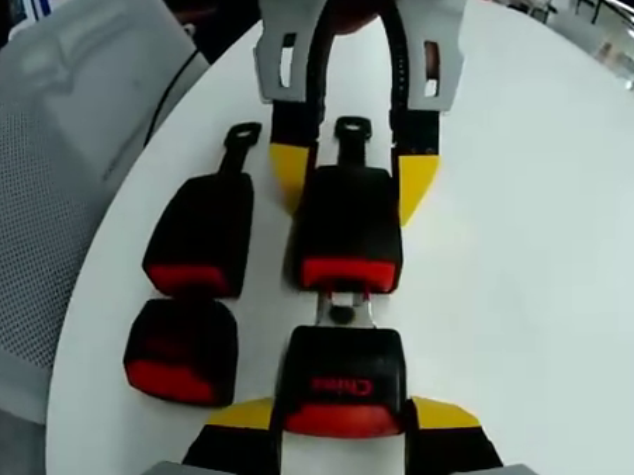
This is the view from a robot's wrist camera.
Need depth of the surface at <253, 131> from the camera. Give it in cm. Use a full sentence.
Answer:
The surface at <253, 131> sits 23.1 cm from the camera.
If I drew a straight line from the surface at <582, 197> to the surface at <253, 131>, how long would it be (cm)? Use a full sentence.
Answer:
distance from the surface at <582, 197> to the surface at <253, 131> is roughly 29.9 cm
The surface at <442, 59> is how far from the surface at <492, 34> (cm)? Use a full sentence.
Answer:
The direct distance between the surface at <492, 34> and the surface at <442, 59> works out to 63.9 cm.
